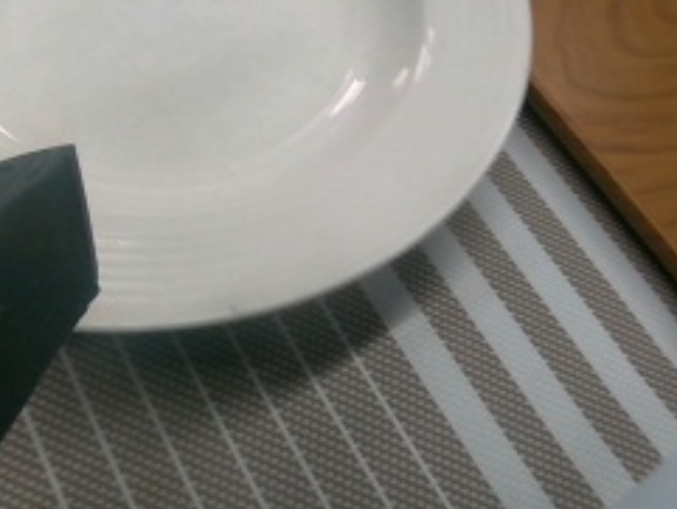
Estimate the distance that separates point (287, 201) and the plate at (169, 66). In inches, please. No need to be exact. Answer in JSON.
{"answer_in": 3}
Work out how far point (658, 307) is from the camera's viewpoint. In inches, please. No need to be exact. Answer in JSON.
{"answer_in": 7}
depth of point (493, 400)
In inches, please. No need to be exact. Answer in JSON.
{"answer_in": 6}
